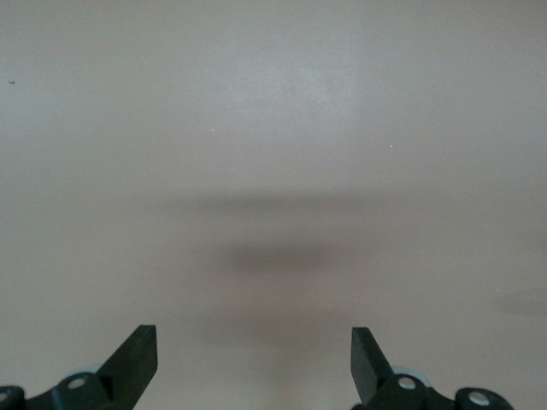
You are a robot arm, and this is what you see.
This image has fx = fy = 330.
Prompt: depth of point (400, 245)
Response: 540 millimeters.

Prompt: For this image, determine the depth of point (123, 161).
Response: 524 millimeters.

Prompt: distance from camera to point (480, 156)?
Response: 504 millimeters.

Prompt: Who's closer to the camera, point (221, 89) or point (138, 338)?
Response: Point (138, 338).

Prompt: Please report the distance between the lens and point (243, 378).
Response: 608 millimeters.

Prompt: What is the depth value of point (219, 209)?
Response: 537 millimeters.

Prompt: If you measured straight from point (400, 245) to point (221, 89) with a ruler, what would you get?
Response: 374 millimeters.

